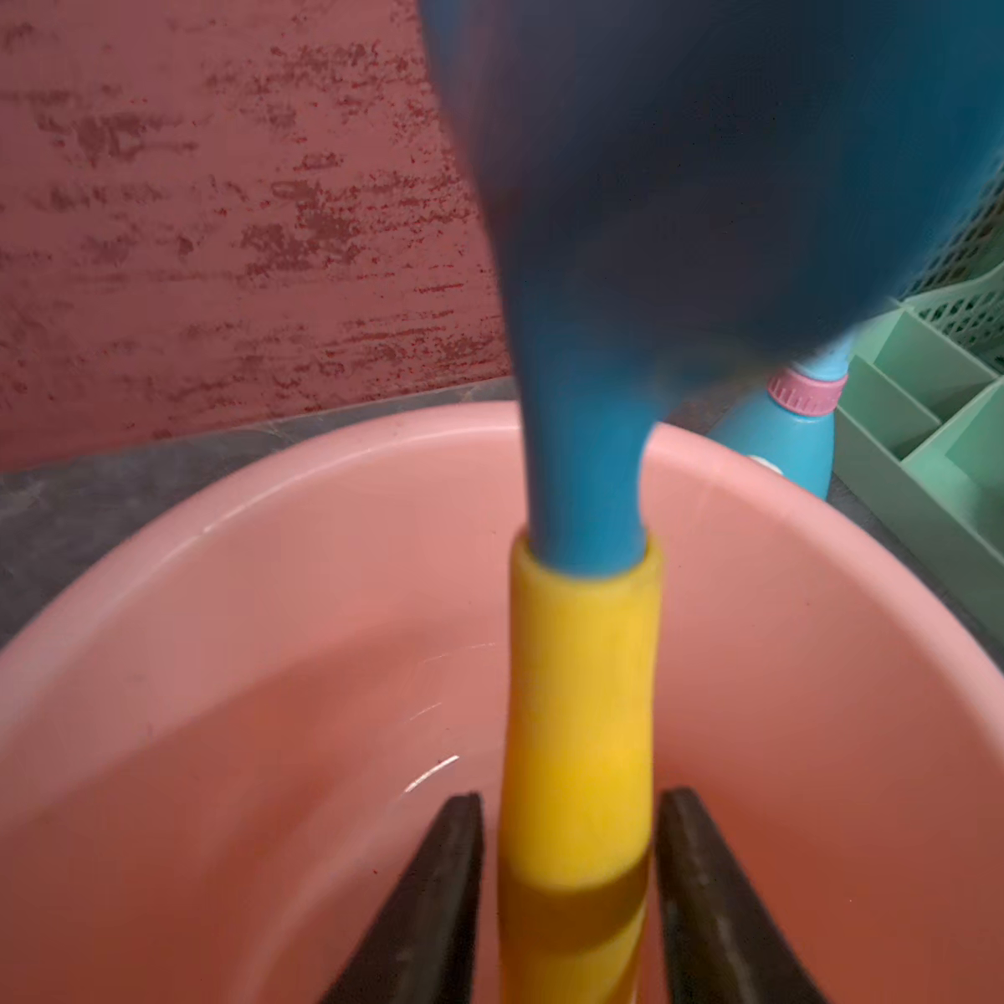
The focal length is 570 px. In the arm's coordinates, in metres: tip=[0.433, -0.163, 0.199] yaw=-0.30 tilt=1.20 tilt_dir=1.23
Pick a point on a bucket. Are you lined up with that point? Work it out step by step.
Bucket: at (149, 824)
Where the gripper would land if lowered vertically: (569, 817)
Gap right in the image: about -0.092 m
Gap up in the image: about 0.008 m
Image right, in the arm's axes = (cos(yaw), sin(yaw)) = (cos(-0.30), sin(-0.30)) = (0.955, -0.296)
Image up, in the arm's axes = (-sin(yaw), cos(yaw)) = (0.296, 0.955)
Move = gap right * image right + gap up * image up = -0.092 * (0.955, -0.296) + 0.008 * (0.296, 0.955) = (-0.085, 0.035) m
Goal = tip + move = (0.433, -0.163) + (-0.085, 0.035) = (0.348, -0.128) m
Length of the move = sqrt((-0.085)^2 + 0.035^2) = 0.092 m
Lined up (within 0.02 m)? 0.092 >= 0.02, so no
